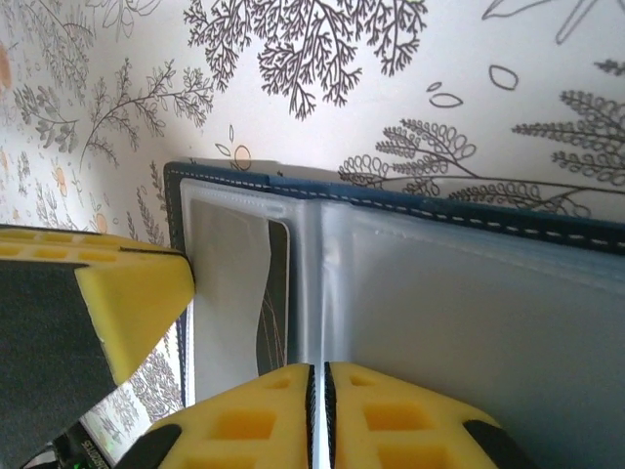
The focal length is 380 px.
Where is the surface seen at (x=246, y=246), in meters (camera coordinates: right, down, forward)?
(-0.020, 0.004, 0.110)

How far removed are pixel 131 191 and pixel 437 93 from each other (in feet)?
0.462

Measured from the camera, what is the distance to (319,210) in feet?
0.298

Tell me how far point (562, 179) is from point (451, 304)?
2.9 cm

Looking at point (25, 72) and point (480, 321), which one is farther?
point (25, 72)

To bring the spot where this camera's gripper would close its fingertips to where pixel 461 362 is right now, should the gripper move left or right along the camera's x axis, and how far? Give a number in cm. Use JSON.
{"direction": "right", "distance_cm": 2.7}

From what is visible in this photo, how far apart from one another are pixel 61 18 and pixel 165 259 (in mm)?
143

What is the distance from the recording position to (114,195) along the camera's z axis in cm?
17.9

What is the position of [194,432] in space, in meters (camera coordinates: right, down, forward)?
(-0.020, 0.032, 0.061)

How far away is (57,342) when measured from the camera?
96 millimetres

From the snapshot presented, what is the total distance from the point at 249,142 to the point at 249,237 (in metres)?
0.027

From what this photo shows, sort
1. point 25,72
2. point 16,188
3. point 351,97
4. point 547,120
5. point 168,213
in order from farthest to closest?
point 16,188
point 25,72
point 168,213
point 351,97
point 547,120

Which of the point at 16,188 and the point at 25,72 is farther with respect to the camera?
the point at 16,188

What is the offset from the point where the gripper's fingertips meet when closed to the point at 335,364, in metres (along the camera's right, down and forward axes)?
(0.003, -0.006, -0.006)

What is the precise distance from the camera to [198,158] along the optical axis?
0.416ft

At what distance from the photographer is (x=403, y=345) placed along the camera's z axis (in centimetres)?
8.1

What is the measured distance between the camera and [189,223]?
131 mm

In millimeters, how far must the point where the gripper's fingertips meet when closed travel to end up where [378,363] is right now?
16

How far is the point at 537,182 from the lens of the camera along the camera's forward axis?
0.208 feet

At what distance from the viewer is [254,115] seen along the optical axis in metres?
0.105

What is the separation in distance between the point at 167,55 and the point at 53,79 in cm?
11.9

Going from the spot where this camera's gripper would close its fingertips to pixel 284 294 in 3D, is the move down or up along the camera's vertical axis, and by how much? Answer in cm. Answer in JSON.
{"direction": "up", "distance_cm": 2.0}

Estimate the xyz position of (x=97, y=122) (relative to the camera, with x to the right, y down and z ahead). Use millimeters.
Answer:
(-101, -52, 176)

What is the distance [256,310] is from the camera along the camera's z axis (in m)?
0.110

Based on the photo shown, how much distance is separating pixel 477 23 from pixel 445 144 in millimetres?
21

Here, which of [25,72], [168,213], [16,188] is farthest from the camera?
[16,188]

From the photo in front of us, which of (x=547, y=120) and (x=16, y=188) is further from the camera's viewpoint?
(x=16, y=188)
